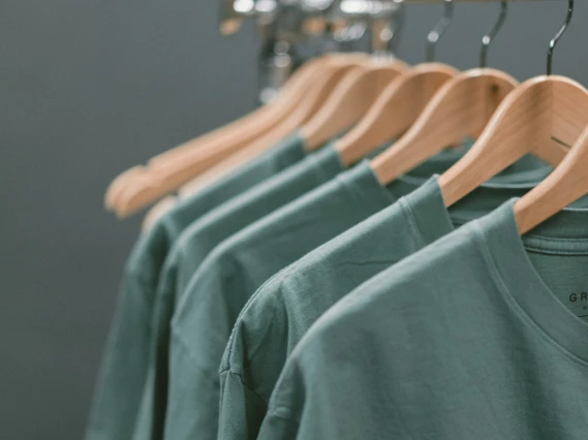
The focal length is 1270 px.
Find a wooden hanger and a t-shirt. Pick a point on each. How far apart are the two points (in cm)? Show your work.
Wooden hanger: pixel (248, 152), depth ≈ 145.3 cm
T-shirt: pixel (162, 311), depth ≈ 121.9 cm
Offset across the image ≈ 18.2 cm
Depth offset = 145.3 - 121.9 = 23.4 cm
Total distance = √(offset across the image² + depth offset²) = √(18.2² + 23.4²) = 29.6 cm
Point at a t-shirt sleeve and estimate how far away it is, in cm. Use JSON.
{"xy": [193, 404], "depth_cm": 111.6}
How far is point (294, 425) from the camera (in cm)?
87.1
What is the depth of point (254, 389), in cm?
95.8
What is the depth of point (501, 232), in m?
0.905
